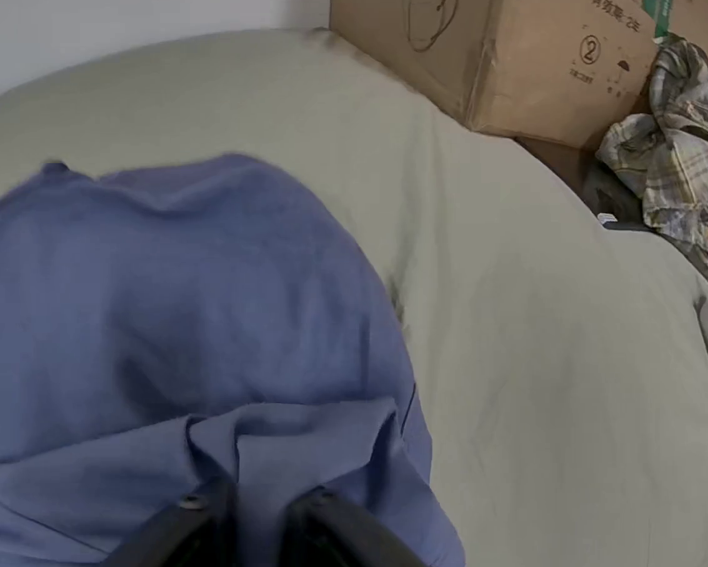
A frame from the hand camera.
How far is the surface at (182, 181) from the surface at (394, 254)?
0.142 metres.
Estimate the camera's range to the surface at (289, 76).
0.425 metres.
Estimate how far from the lens the surface at (182, 181) is.
0.205 metres.
Could you check which is nearer to the camera, the surface at (264, 48) or the surface at (105, 271)?
The surface at (105, 271).
